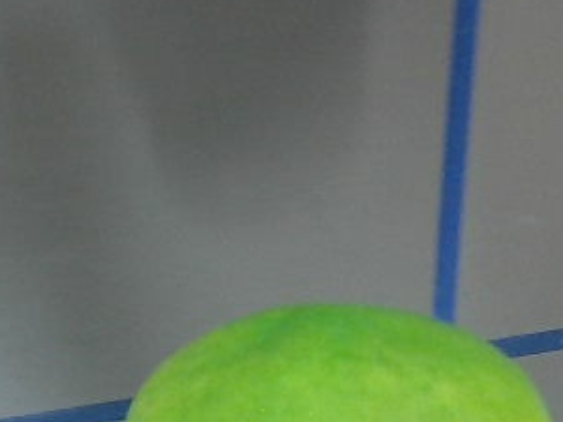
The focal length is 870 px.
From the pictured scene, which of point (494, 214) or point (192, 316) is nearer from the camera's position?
point (192, 316)

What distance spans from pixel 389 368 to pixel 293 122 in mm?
171

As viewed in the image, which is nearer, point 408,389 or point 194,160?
point 408,389

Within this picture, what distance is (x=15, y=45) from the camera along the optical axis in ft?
0.884

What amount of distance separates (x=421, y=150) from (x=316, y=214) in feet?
0.150

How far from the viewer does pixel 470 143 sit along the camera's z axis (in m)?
0.329

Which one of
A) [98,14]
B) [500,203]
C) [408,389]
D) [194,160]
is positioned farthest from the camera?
[500,203]

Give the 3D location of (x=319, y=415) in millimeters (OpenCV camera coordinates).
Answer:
(6, 32, 137)

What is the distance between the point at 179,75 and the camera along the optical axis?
0.288 m

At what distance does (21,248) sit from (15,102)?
5.0 centimetres

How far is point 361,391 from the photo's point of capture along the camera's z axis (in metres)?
0.141

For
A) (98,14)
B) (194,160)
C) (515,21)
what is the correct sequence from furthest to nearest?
1. (515,21)
2. (194,160)
3. (98,14)

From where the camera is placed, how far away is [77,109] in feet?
0.924

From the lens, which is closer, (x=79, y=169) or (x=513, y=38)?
(x=79, y=169)

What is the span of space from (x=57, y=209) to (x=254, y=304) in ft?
0.267

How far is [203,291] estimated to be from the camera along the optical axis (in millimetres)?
316

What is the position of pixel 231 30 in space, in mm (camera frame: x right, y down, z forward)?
(-17, -60, 288)

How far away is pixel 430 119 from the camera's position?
0.321 meters

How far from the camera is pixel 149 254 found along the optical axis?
0.304 meters

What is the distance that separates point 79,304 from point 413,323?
0.564 ft

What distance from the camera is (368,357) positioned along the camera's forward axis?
14.8 cm

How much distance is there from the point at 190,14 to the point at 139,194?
6.3 centimetres

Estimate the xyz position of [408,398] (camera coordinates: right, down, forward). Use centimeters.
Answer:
(2.0, 3.0, 14.0)
